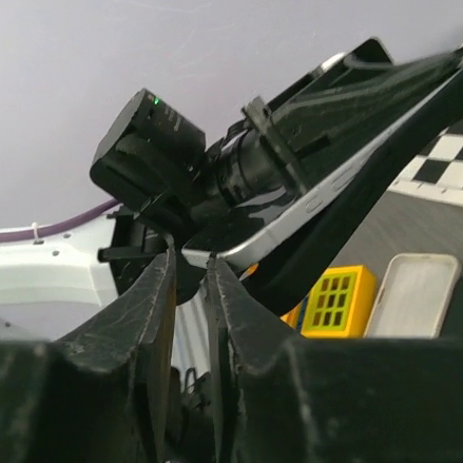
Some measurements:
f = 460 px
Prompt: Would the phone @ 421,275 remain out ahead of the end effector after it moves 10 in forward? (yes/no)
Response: no

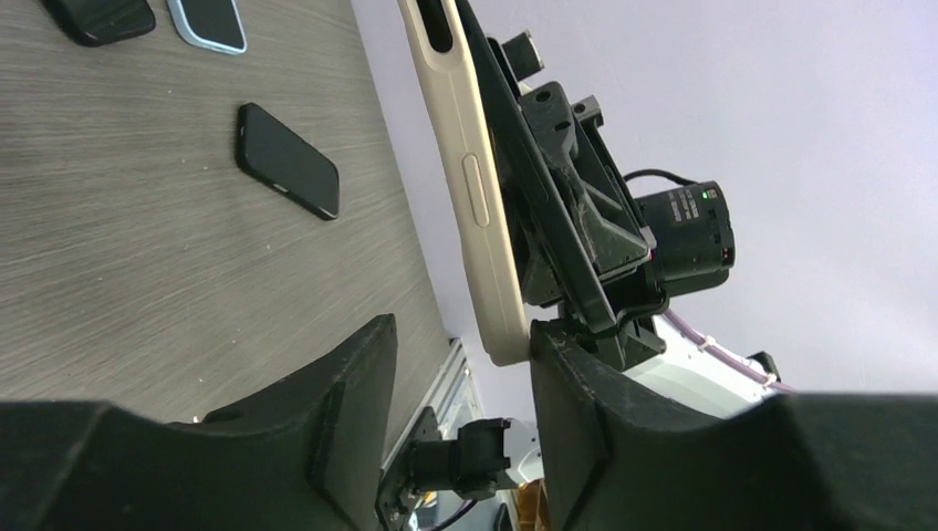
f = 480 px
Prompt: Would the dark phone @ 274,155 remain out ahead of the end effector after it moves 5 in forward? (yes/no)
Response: yes

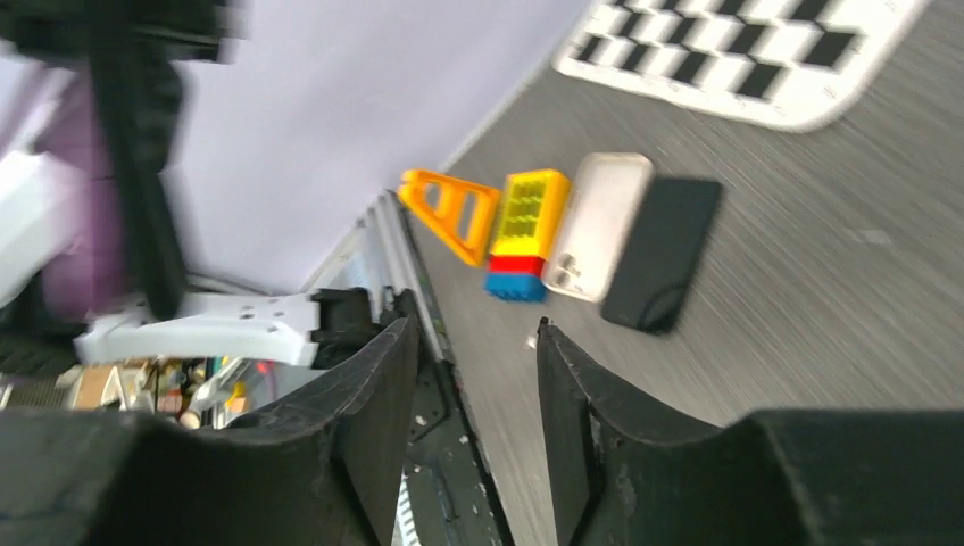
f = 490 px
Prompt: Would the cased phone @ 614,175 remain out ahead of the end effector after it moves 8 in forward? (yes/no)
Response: yes

